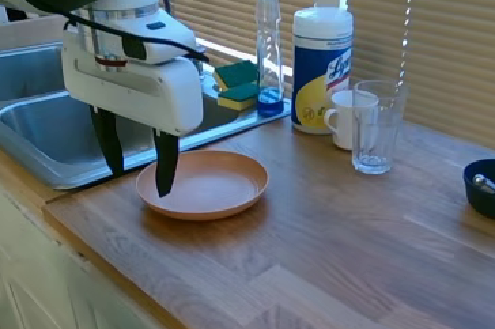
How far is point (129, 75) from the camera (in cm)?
57.9
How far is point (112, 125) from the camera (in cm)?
66.2
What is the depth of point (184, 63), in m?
0.554
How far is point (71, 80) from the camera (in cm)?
64.2
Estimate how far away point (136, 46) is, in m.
0.528
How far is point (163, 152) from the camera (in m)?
0.611
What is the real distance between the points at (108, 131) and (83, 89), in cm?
5.7
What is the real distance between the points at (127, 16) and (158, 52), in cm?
5.4
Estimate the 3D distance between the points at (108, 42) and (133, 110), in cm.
8.2
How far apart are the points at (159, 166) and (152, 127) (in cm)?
4.9
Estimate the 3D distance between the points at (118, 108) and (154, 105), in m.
0.062
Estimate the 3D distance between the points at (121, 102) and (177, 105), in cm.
9.3
